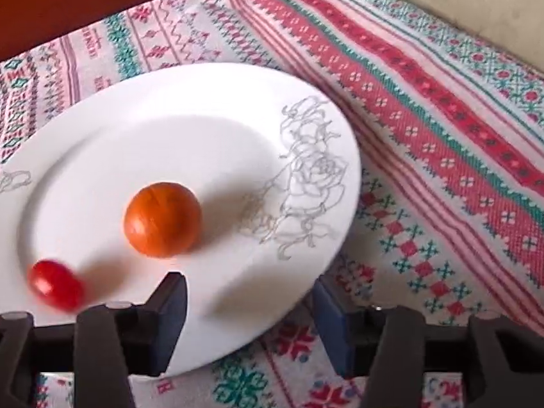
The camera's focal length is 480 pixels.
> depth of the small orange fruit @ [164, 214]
8 inches
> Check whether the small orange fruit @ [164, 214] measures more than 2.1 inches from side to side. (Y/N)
N
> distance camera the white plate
9 inches
